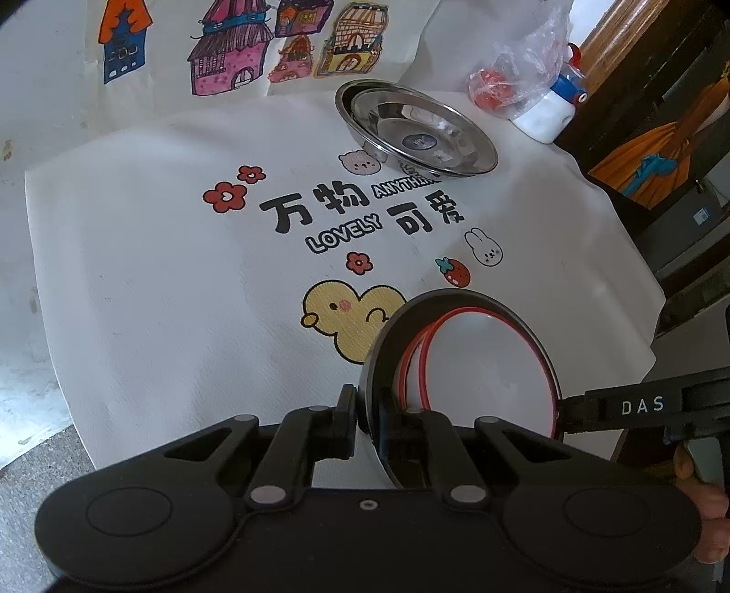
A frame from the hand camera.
The steel bowl at x=383, y=356 lies at roughly 0.148 m from the camera.
The white printed mat at x=183, y=274 is at a depth of 0.185 m.
The estimated depth of the small white bottle at x=548, y=114 from the camera is 0.439 m.
The distance between the camera and the surface at x=214, y=118 comes out to 0.252 m.
Between the surface at x=85, y=413 and the surface at x=325, y=47, the one closer to the camera is the surface at x=85, y=413.
Seen from the camera, the surface at x=369, y=133 lies at a depth of 0.263 m.
